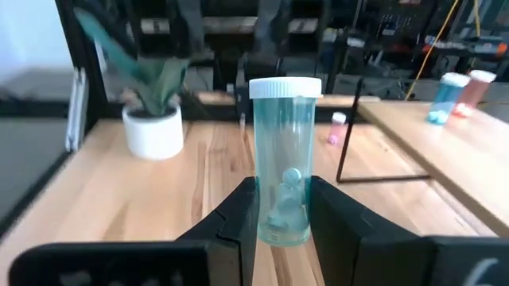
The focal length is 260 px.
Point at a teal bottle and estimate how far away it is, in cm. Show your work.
Location: (282, 159)
Endpoints: (285, 77), (285, 245)
Size in pixels = 245 - 77 = 168 px
Physical size: about 6.5 cm
Distance from the camera = focal length * physical size / size in pixels = 260 * 6.5 / 168 = 10.1 cm
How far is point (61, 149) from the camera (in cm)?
45.4
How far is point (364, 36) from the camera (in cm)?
215.9
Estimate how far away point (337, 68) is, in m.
2.77
